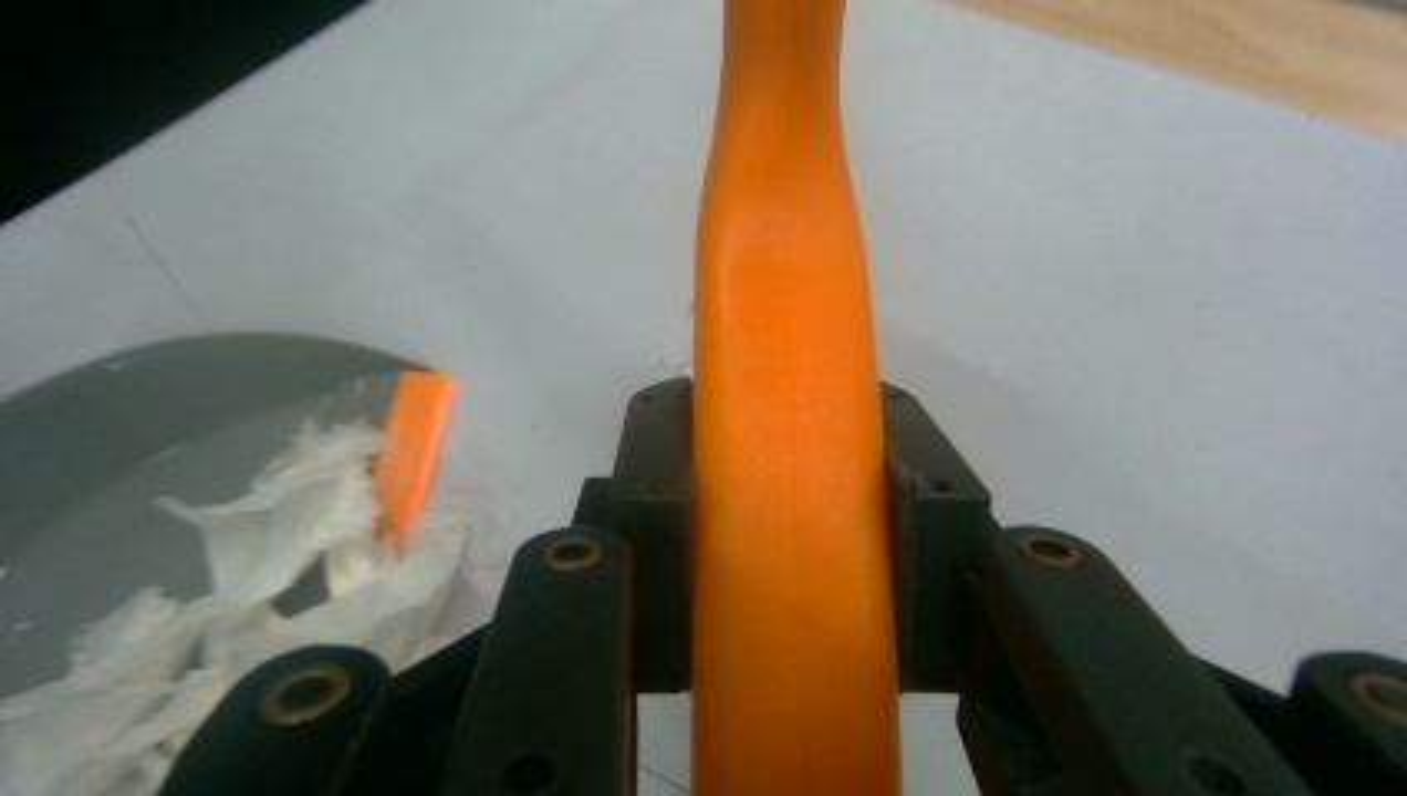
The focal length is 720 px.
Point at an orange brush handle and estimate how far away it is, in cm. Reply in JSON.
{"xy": [794, 592], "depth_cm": 7.9}
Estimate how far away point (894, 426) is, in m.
0.092
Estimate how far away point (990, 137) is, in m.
0.247
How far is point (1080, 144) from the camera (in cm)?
23.8
